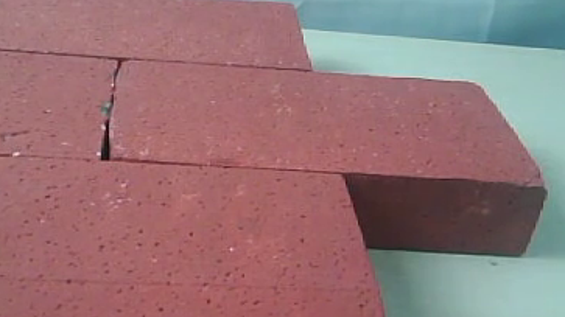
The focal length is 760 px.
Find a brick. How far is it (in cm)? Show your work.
Pixel: (442, 176)
Endpoints: (111, 144), (539, 173)
Size in the image = sqrt((539 - 111)^2 + (173 - 144)^2) = 429 px
True size ≈ 23.0 cm
Distance from the camera = focal length * true size / size in the image = 760 * 23.0 / 429 = 40.7 cm
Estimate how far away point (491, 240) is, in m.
0.42
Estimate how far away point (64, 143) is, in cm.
40.1
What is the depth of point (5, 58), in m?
0.47
